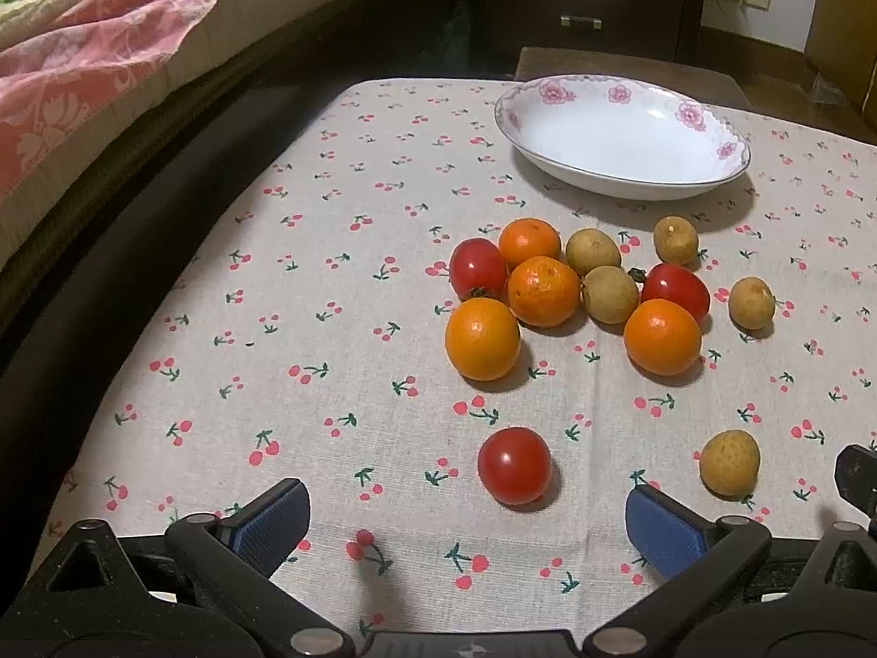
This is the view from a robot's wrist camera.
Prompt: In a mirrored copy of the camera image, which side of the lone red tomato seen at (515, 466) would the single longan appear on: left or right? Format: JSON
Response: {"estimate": "left"}

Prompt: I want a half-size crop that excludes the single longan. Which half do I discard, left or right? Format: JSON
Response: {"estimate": "right"}

